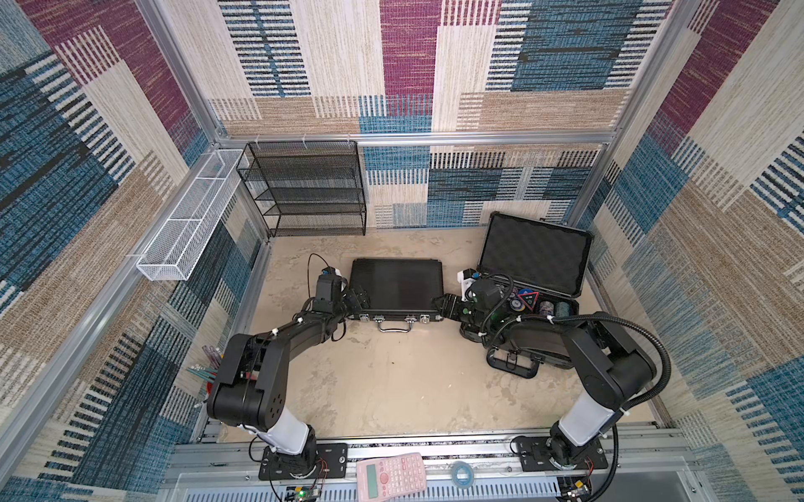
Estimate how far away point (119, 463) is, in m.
0.625
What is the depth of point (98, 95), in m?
0.590
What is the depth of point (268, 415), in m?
0.456
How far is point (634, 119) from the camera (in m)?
0.905
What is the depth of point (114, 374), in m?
0.618
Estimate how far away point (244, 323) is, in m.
1.032
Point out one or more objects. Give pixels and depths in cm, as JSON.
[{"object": "blue tape roll", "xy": [467, 467], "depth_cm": 72.7}, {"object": "white wire mesh basket", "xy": [174, 251], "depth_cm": 71.9}, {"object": "pink calculator", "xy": [385, 479], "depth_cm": 71.2}, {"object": "black wire mesh shelf", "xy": [301, 188], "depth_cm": 111.8}]
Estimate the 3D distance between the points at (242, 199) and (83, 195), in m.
0.539
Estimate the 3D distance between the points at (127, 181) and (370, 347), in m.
0.688
